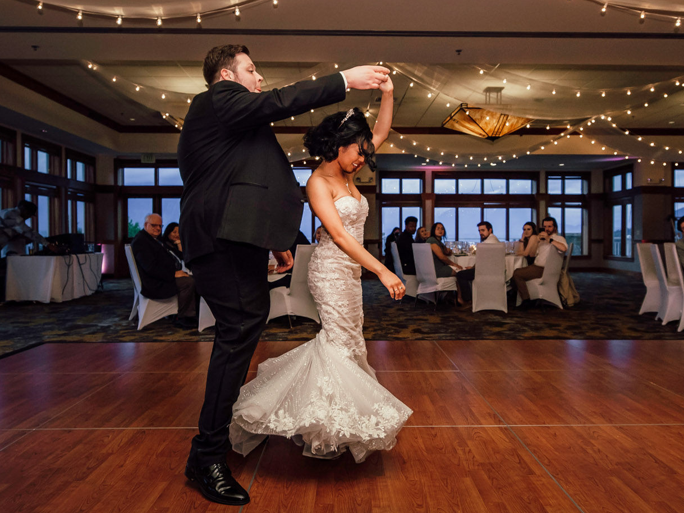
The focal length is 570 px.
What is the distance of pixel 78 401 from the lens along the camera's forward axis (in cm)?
346

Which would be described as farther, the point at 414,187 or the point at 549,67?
the point at 414,187

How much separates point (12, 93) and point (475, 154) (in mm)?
7735

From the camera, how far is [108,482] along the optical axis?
2.28 meters

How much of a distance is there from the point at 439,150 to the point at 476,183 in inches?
244

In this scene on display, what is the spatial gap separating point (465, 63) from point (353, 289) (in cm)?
488

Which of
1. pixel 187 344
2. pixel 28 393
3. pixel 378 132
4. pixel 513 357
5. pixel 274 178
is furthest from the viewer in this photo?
pixel 187 344

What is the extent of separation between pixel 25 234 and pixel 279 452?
7982 millimetres

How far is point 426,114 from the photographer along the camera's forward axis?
37.6 ft

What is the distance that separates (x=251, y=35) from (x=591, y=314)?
5.10 metres

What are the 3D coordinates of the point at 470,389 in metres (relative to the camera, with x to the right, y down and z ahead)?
(0.79, 0.81, 3.45)

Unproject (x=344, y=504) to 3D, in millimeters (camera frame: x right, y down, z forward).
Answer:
(19, 836, 2001)

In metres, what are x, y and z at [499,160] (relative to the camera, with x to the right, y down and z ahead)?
(3.70, -2.24, 12.98)

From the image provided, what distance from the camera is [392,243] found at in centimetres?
1045

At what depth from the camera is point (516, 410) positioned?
3.00 m

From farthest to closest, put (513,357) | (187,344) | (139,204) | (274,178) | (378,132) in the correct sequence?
(139,204), (187,344), (513,357), (378,132), (274,178)

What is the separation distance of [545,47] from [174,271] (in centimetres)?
452

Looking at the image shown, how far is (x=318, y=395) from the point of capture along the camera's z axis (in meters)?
2.18

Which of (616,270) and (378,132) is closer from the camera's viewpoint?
(378,132)

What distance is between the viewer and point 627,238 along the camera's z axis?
49.4ft

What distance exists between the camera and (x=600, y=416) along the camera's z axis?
285 centimetres

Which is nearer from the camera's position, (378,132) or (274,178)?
(274,178)

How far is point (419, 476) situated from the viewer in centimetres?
221
